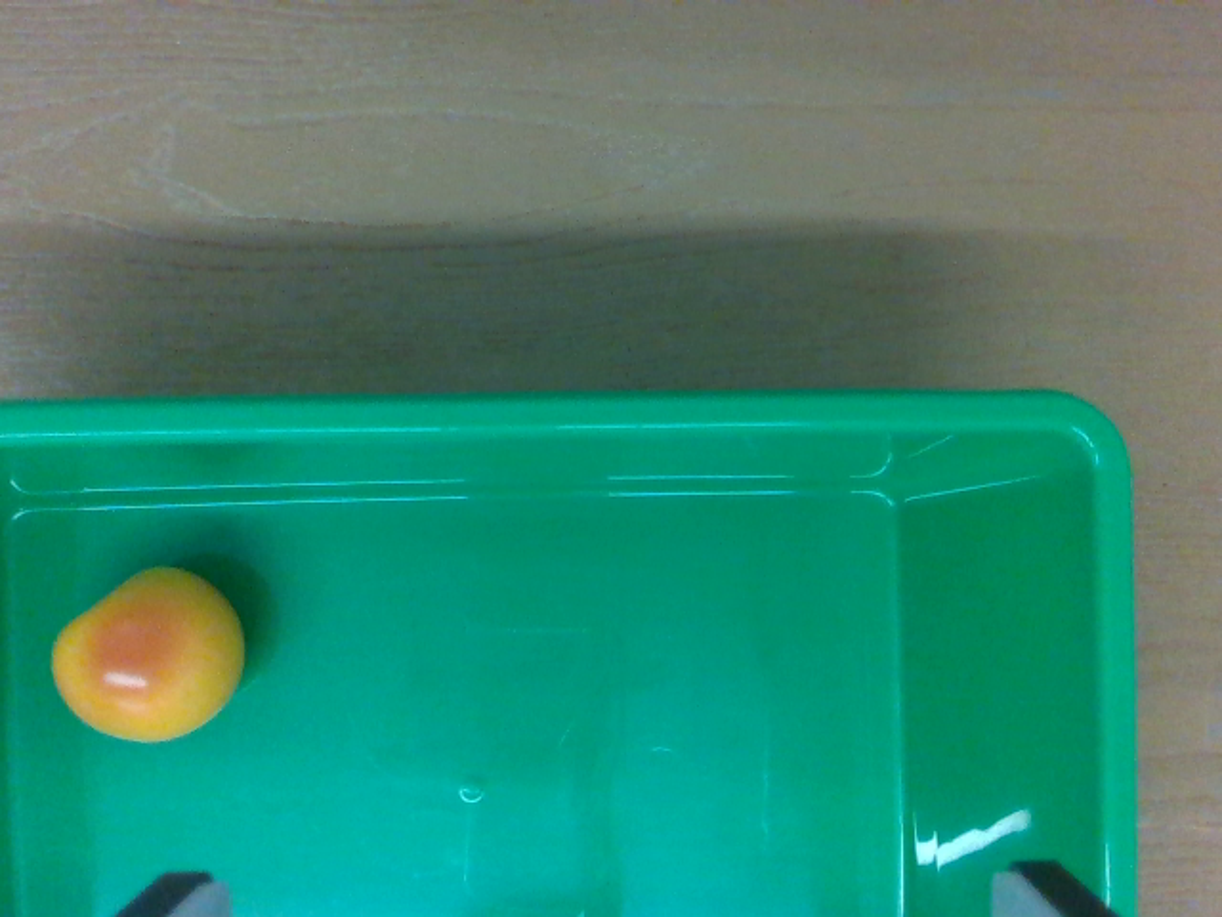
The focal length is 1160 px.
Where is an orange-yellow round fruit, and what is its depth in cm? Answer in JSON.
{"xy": [147, 652], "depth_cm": 39.4}
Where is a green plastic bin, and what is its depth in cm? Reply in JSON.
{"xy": [1012, 449], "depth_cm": 36.2}
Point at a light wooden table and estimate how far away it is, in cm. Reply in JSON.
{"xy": [611, 153], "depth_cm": 45.8}
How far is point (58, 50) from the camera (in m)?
0.442
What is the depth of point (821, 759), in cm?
46.0
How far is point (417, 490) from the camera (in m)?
0.449
